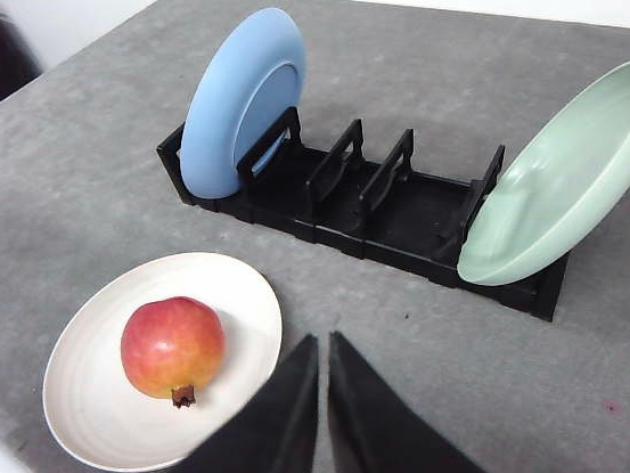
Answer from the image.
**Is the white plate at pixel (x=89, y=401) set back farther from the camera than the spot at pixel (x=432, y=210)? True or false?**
false

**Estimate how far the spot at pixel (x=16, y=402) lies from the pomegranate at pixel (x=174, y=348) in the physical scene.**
179 mm

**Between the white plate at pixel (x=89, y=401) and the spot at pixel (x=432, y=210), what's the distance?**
352 mm

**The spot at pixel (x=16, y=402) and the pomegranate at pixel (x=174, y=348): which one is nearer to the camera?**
the pomegranate at pixel (x=174, y=348)

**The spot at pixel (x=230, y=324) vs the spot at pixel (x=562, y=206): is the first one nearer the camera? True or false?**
false

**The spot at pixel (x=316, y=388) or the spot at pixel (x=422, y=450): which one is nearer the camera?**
the spot at pixel (x=422, y=450)

